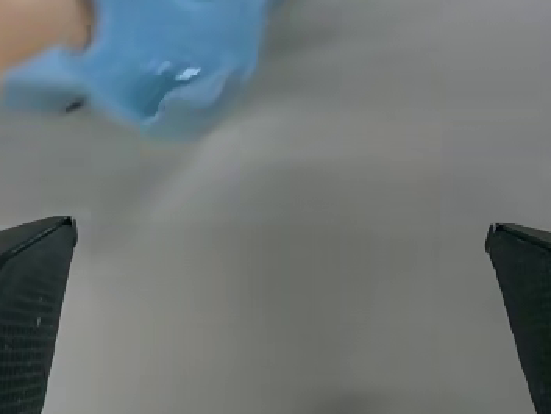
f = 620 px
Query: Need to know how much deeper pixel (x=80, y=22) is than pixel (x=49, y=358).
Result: 74 mm
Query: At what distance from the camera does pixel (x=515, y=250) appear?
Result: 96 mm
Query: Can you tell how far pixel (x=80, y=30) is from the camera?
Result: 163 mm
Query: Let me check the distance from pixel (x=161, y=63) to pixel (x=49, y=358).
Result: 97 mm
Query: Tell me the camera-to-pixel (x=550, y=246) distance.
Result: 86 mm
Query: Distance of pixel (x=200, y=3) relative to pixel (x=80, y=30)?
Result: 34 mm
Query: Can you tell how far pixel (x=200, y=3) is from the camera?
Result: 170 mm
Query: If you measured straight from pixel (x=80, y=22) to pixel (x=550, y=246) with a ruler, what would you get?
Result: 131 mm
